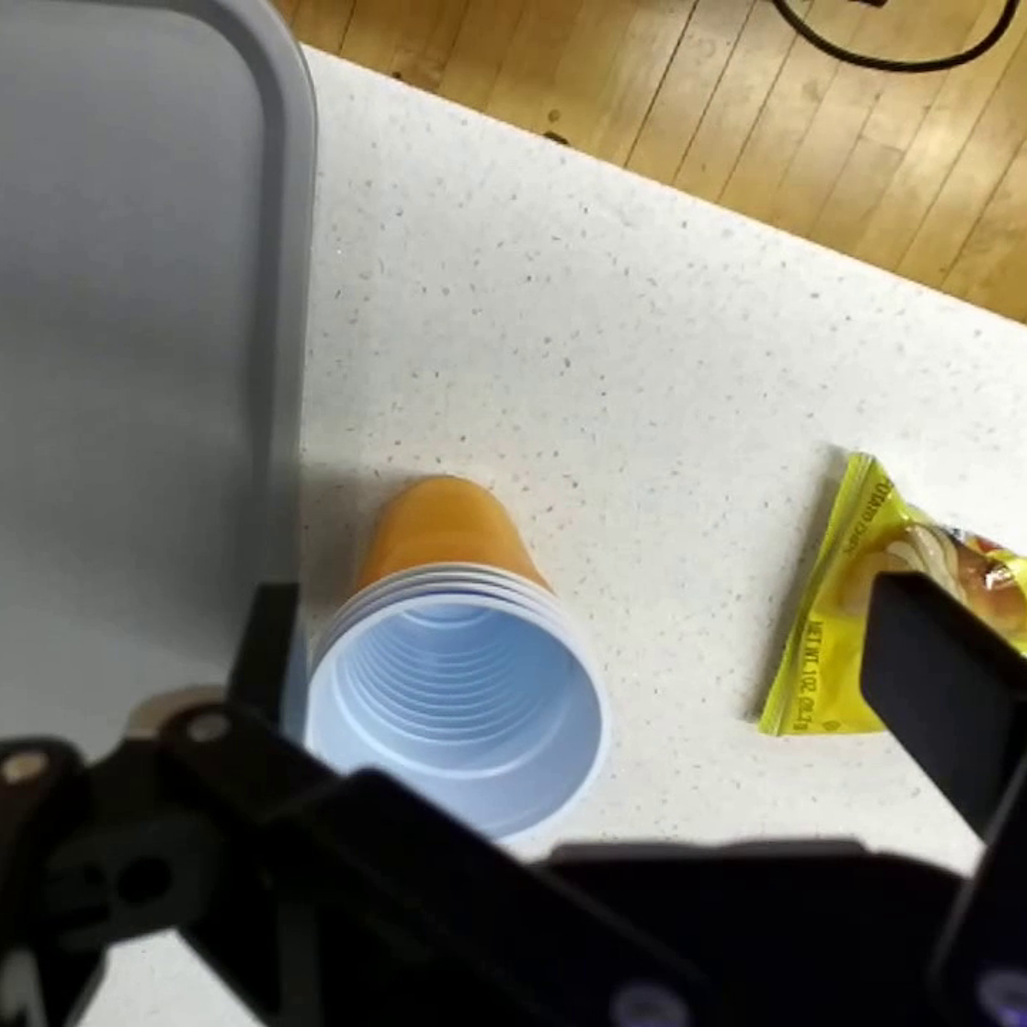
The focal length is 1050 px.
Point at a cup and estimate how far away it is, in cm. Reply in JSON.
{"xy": [454, 701], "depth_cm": 38.5}
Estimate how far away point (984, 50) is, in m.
1.11
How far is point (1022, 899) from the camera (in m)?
0.08
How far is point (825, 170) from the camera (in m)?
1.17
